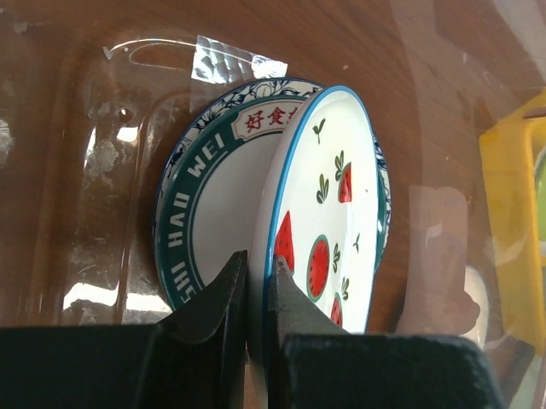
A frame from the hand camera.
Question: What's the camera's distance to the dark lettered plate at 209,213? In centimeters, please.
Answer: 22.0 centimeters

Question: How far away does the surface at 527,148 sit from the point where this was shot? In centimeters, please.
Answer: 38.5 centimeters

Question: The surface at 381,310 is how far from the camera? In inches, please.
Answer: 14.6 inches

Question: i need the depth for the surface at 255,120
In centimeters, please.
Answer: 22.4 centimeters

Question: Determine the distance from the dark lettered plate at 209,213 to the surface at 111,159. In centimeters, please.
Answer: 6.9 centimeters

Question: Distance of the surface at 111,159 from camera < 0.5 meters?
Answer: yes

